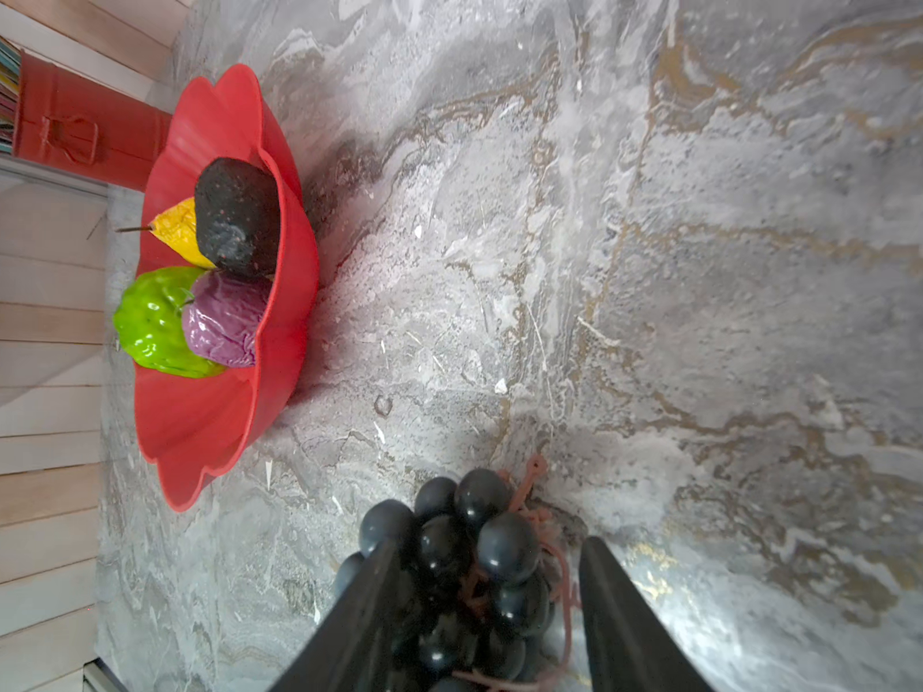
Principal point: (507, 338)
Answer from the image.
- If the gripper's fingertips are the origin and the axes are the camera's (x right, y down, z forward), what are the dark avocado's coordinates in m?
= [-0.136, -0.128, 0.120]
